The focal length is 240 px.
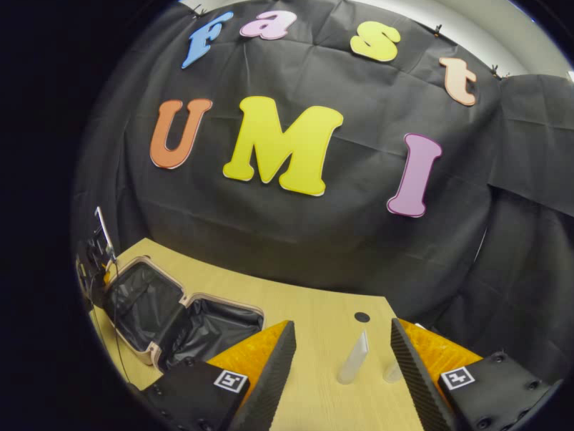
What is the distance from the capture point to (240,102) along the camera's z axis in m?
0.77

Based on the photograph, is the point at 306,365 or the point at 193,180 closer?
the point at 306,365

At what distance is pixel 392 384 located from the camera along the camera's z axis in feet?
1.28

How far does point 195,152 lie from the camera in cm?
82.2

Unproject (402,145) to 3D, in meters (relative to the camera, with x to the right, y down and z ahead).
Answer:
(0.390, -0.294, 0.728)

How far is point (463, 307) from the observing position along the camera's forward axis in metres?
0.76

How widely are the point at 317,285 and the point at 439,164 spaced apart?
2.316 ft

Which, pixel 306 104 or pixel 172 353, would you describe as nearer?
pixel 172 353

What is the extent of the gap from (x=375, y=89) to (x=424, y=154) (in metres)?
0.33

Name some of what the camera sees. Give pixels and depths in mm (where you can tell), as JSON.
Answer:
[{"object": "shorter bottle", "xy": [394, 372]}, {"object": "taller pointed bottle", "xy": [353, 359], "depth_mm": 380}]

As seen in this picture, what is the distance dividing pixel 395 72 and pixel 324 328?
1.06 m

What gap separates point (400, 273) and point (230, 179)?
764 millimetres

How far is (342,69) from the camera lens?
703 mm

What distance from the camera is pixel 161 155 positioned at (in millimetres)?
847

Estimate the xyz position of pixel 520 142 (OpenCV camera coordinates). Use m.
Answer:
(0.961, -0.420, 0.587)

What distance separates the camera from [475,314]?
2.211ft

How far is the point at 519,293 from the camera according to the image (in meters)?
0.50
